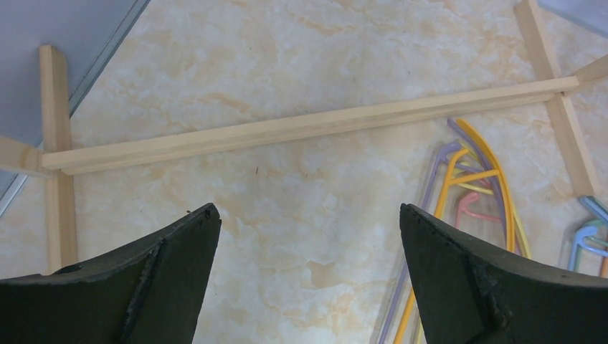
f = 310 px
Question: which is deeper pixel (584, 55) or pixel (340, 287)
Answer: pixel (584, 55)

Question: which is deeper pixel (97, 40) or pixel (70, 256)
Answer: pixel (97, 40)

Question: which is deeper pixel (240, 329) or pixel (374, 97)
Answer: pixel (374, 97)

